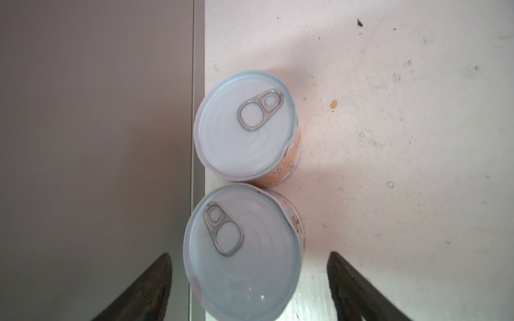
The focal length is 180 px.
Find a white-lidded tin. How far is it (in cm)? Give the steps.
Position in the image: (247, 135)
Opposite edges: (247, 71), (247, 182)
Span in the image = 182 - 71 = 111 px
Real span ≈ 7.3 cm
Distance from the camera = focal length · real span / span in the image = 180 · 7.3 / 111 = 11.8 cm
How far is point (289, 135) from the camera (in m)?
0.11
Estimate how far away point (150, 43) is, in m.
0.16
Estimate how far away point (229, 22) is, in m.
0.23
